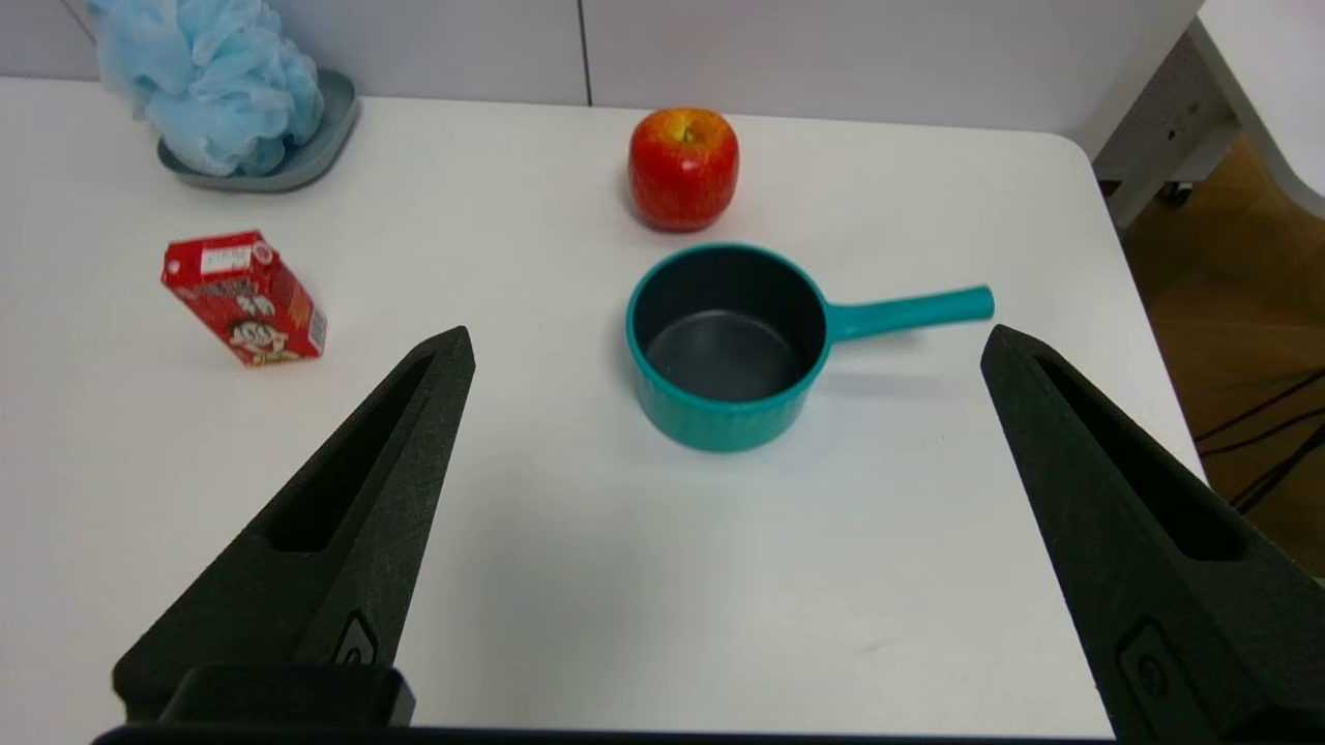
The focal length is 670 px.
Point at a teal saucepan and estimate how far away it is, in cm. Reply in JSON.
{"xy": [730, 347], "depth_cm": 43.5}
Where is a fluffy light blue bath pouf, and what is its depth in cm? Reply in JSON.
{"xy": [212, 87], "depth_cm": 43.6}
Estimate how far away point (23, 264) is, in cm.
47.3
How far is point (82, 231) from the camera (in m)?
0.49
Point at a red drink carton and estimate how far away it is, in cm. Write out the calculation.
Position in the image: (246, 301)
Endpoints: (191, 239), (313, 359)
Apparent span = sqrt((313 - 191)^2 + (359 - 239)^2) = 171 px
Actual span ≈ 9.5 cm
Depth = focal length * actual span / apparent span = 670 * 9.5 / 171 = 37.2 cm
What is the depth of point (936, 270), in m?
0.48
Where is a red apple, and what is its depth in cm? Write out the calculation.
Position in the image: (683, 168)
Endpoints: (683, 108), (683, 232)
Apparent span = 232 - 108 = 124 px
Actual span ≈ 8.3 cm
Depth = focal length * actual span / apparent span = 670 * 8.3 / 124 = 44.8 cm
